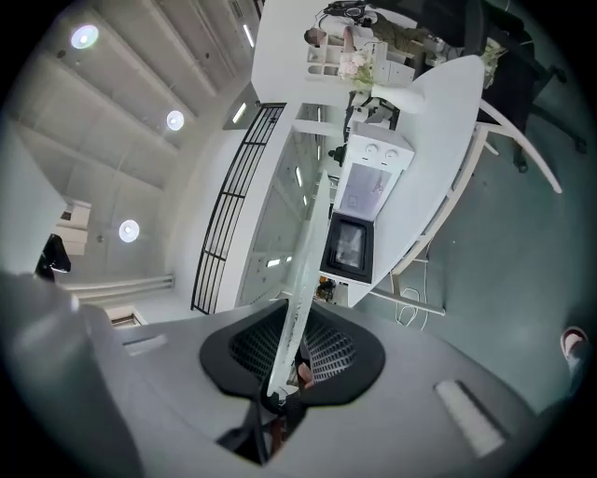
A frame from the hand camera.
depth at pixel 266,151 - 9.8 ft
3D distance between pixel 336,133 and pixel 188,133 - 15.4 ft
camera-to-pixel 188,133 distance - 11.0 ft
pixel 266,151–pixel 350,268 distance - 11.0 ft
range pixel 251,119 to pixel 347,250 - 15.7 ft
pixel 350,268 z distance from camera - 2.0 ft
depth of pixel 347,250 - 2.1 ft
